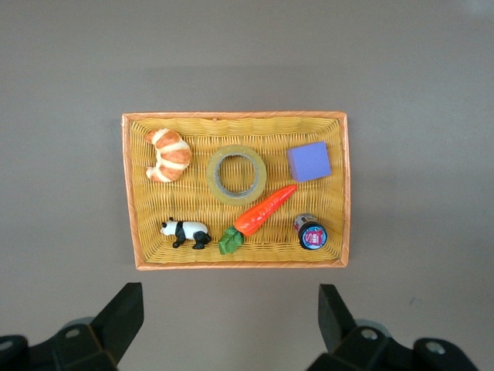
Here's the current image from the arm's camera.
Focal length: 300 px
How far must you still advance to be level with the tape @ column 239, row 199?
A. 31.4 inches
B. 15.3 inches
B. 15.3 inches
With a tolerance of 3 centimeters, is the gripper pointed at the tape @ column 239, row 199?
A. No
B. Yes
B. Yes
